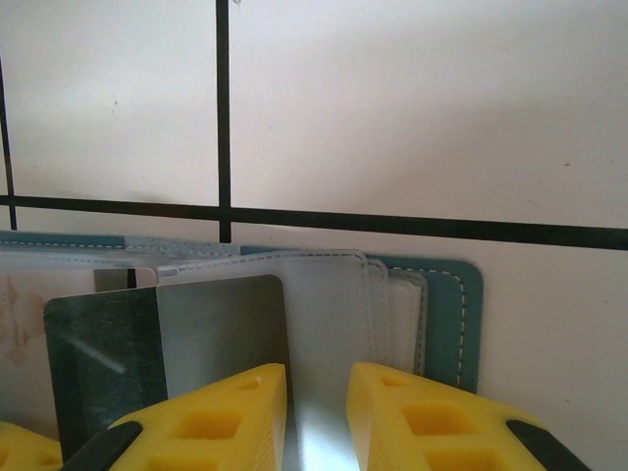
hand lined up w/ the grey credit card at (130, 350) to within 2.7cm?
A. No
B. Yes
A.
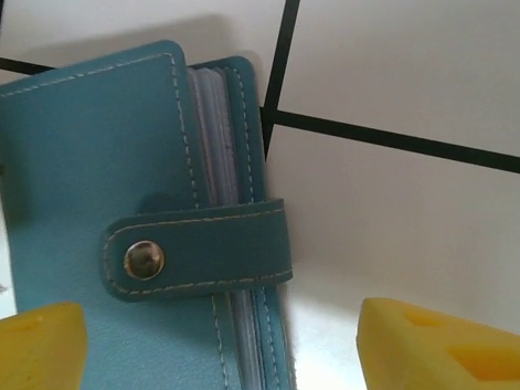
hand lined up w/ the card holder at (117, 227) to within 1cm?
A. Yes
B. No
B.
